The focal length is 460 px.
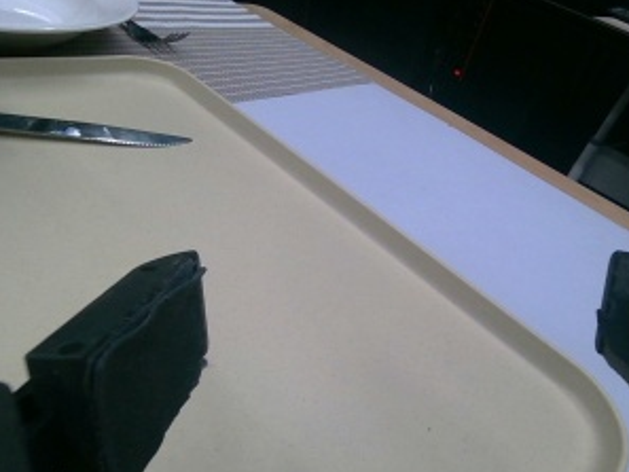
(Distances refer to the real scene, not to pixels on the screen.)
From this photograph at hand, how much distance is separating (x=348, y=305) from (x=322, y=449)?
0.070 metres

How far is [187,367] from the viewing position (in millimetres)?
83

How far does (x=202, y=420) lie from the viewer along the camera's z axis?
0.160 meters

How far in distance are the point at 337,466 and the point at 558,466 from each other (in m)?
0.090

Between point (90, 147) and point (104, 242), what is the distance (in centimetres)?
8.0

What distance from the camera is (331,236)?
0.253m

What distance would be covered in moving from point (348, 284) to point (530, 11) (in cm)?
104.1

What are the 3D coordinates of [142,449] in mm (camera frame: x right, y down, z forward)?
(-25, 32, 70)

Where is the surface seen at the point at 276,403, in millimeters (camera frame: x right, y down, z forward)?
(-14, 61, 170)

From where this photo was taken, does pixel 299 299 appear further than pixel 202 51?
No

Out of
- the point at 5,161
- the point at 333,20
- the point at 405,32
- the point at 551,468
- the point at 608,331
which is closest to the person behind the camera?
the point at 608,331

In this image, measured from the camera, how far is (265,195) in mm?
269

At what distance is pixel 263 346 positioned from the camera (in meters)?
0.188

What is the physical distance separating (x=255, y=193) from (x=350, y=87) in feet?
0.762

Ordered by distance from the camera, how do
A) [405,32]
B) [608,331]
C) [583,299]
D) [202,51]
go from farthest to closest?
1. [405,32]
2. [202,51]
3. [583,299]
4. [608,331]

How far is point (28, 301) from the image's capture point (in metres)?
0.182

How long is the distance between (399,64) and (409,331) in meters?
1.591

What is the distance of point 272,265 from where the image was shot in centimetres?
22.5

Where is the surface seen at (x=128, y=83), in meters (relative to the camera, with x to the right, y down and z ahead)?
(-0.128, -0.106, 0.335)

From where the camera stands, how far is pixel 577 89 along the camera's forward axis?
4.706 ft

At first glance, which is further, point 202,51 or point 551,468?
point 202,51

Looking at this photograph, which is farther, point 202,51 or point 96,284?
point 202,51

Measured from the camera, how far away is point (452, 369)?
19.9 centimetres
